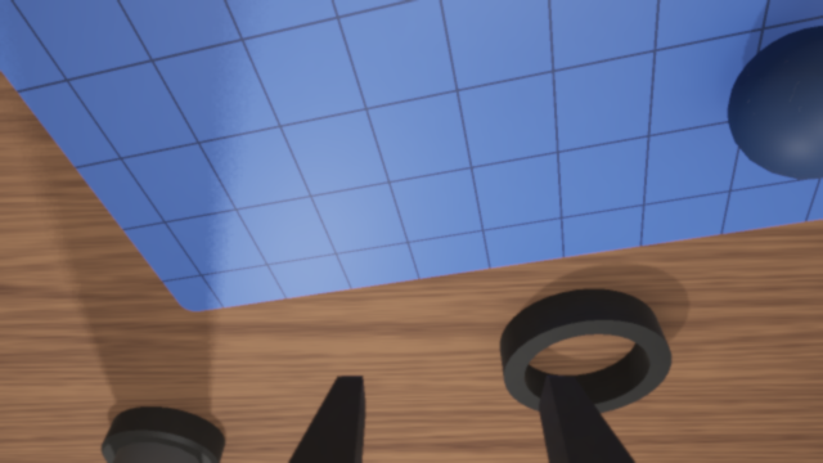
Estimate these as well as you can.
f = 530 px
**Operator check: the roll of tape at (587, 319) left or right of TCP? Format: JSON**
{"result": "right"}

**In gripper-forward terms, how far away is the roll of tape at (587, 319) from the tips (centimeters)? Format: JSON**
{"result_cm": 12.1}

**Check the distance from my fingertips to the ball at (782, 106). Use centimeters. Format: JSON**
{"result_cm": 15.5}

**Sideways distance, fingertips to the point at (493, 59) (centimeters)? Format: JSON Count left as positive.**
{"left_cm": -2.3}

**What's the distance from the claw tips to the point at (140, 255) (centimeters)? Format: JSON**
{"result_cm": 23.9}

**Euclidean distance, fingertips → the point at (585, 133) (centimeters)? Format: JSON**
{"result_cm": 15.6}

**Is the point at (493, 59) beyond where the jaws end up after a 20 cm advance along their pointing direction? Format: JSON**
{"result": false}

